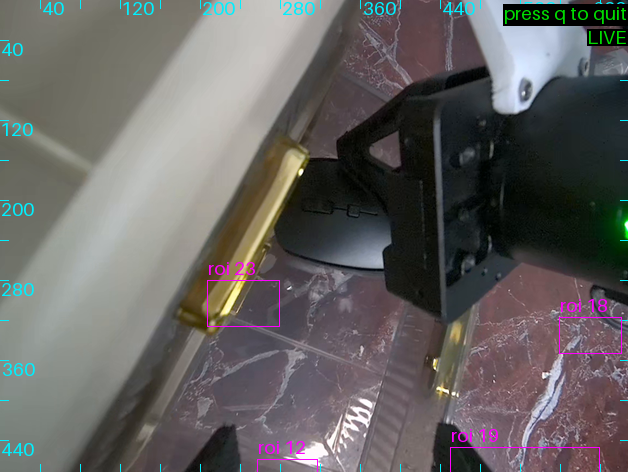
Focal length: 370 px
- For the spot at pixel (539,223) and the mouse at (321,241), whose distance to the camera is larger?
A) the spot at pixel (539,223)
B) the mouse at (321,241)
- B)
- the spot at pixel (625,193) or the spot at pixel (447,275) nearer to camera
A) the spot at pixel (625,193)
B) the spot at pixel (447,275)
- A)
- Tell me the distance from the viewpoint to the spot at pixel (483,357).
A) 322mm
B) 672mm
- A)
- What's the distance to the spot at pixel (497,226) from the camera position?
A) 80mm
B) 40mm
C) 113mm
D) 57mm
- C)
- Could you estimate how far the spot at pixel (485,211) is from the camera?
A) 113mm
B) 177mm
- A)
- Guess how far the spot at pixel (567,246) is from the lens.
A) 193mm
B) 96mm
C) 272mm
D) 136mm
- B)
